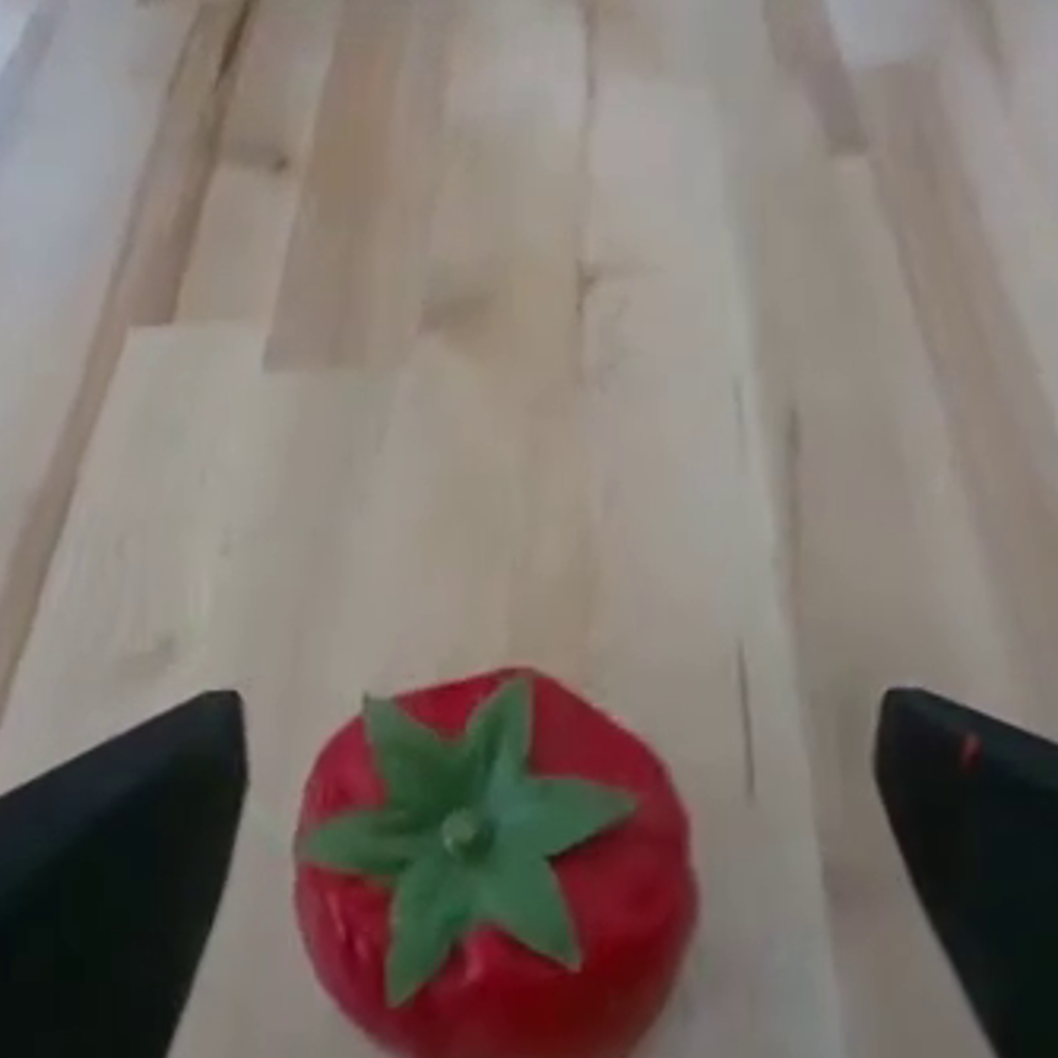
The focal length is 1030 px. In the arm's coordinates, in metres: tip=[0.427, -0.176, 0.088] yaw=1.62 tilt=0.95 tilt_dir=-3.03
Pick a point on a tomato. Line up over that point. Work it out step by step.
Tomato: at (492, 875)
Spot straight below the gripper: (574, 848)
Gap right in the picture ~ -0.011 m
Gap up in the picture ~ -0.002 m
Picture right, in the arm's axes = (cos(yaw), sin(yaw)) = (cos(1.62), sin(1.62)) = (-0.049, 0.999)
Picture up, in the arm's axes = (-sin(yaw), cos(yaw)) = (-0.999, -0.049)
Move = gap right * picture right + gap up * picture up = -0.011 * (-0.049, 0.999) + (-0.002) * (-0.999, -0.049) = (0.003, -0.011) m
New position = tip + move = (0.427, -0.176) + (0.003, -0.011) = (0.430, -0.187) m
Length of the move = sqrt(0.003**2 + (-0.011)**2) = 0.011 m
Lined up before the move (within 0.02 m)? 0.011 < 0.02, so yes
